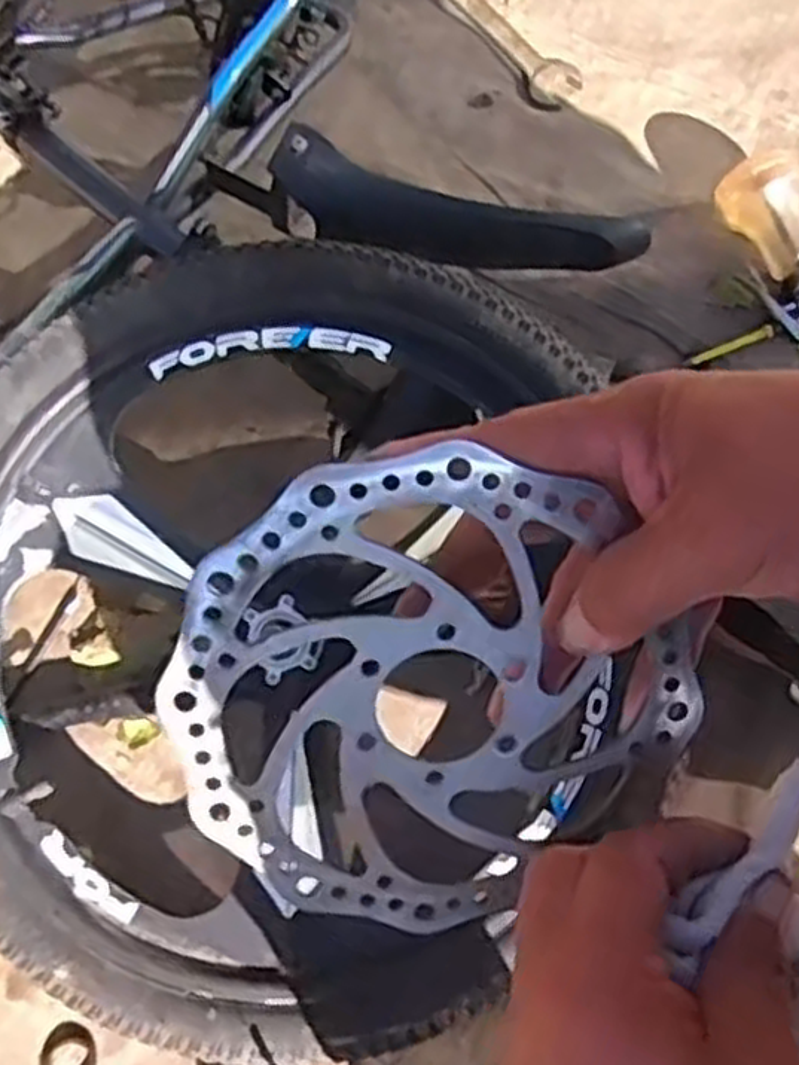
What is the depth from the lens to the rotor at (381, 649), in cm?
29.8
